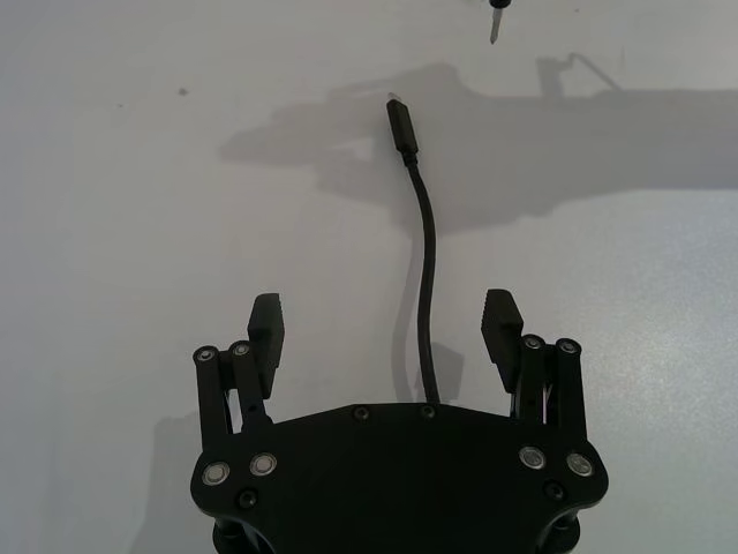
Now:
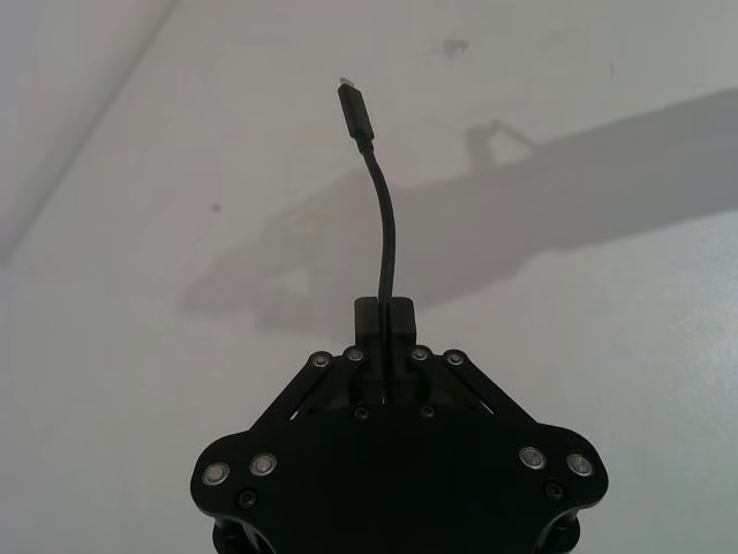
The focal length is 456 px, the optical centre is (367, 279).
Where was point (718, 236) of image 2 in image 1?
[692, 245]
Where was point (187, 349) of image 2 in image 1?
[134, 237]
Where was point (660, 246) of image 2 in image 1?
[641, 242]
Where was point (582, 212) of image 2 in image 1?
[578, 195]
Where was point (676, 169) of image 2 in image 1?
[668, 176]
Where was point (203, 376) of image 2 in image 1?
[149, 269]
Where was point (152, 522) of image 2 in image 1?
[64, 412]
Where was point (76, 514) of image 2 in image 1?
out of view
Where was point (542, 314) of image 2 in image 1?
[524, 280]
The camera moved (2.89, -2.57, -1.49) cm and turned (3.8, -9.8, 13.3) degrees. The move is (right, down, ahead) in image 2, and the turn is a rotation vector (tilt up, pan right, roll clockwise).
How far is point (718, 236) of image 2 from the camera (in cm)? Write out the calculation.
Match in image 1: (692, 245)
Lens distortion: small
Corrected for the turn = (692, 245) rotated by (-3.8, 9.8, -13.3) degrees = (806, 178)
Parallax in x = 806 - 718 = 88 px
Pixels from centre = 806 - 367 = 439 px
Depth = (focal length * move right - pixels from centre * move ahead) / parallax = (456 * 2.89 - 439 * (-1.49)) / 88 = (1317.84 - (-654.11)) / 88 = 1971.95 / 88 = 22.4 cm
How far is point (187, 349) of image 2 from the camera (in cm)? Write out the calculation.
Match in image 1: (134, 237)
Lens distortion: small
Corrected for the turn = (134, 237) rotated by (-3.8, 9.8, -13.3) degrees = (225, 311)
Parallax in x = 225 - 187 = 38 px
Pixels from centre = 225 - 367 = -142 px
Depth = (focal length * move right - pixels from centre * move ahead) / parallax = (456 * 2.89 - (-142) * (-1.49)) / 38 = (1317.84 - 211.58) / 38 = 1106.26 / 38 = 29.1 cm
